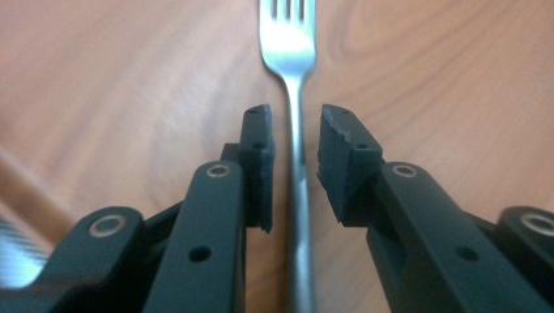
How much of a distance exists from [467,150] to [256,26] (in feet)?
0.37

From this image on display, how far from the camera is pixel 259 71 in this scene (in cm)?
11.8

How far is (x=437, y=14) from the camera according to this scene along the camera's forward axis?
0.14 metres

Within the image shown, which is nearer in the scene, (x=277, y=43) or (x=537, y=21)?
(x=277, y=43)

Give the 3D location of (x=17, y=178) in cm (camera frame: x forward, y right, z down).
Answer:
(9.9, -9.1, 0.8)

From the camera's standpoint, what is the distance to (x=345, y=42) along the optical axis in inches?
4.98

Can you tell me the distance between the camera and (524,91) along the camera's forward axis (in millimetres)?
145

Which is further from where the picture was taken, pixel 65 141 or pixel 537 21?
pixel 537 21

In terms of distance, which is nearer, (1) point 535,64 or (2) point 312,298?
(2) point 312,298

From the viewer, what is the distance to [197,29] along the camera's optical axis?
0.377 feet

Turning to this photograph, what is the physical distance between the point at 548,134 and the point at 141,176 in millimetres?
197

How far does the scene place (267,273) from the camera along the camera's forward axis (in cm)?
11.4

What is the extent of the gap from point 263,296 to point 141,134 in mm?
80

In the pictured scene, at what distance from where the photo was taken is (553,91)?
0.15 metres

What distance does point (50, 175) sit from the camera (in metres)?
0.10

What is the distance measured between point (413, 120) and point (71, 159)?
14.3 centimetres

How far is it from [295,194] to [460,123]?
92 mm

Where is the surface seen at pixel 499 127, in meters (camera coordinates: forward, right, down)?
(0.140, 0.112, -0.014)

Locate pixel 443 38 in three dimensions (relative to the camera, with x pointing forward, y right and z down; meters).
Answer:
(0.137, 0.082, -0.057)

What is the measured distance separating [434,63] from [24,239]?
0.605 feet

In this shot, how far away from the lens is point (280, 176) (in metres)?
0.11
